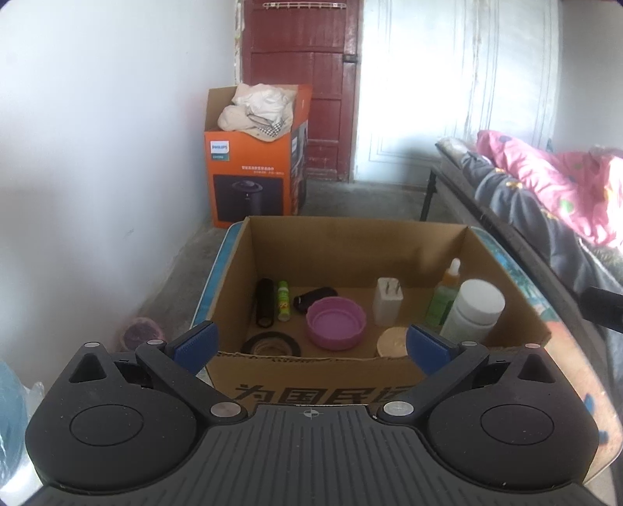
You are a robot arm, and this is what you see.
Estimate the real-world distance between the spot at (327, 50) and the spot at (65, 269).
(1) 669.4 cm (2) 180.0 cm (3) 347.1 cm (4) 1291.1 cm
(2)
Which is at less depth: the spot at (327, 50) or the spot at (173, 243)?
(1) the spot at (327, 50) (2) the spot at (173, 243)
(2)
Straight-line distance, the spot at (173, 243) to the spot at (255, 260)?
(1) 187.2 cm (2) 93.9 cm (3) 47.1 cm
(2)
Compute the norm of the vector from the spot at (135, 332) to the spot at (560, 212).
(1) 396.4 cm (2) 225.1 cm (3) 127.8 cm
(3)
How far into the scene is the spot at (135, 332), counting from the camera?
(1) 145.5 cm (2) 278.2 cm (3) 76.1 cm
(3)
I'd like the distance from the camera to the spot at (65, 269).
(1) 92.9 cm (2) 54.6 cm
(2)
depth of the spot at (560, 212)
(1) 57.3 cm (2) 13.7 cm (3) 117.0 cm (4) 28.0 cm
(1)
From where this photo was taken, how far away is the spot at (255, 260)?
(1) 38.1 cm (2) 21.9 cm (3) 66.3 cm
(1)
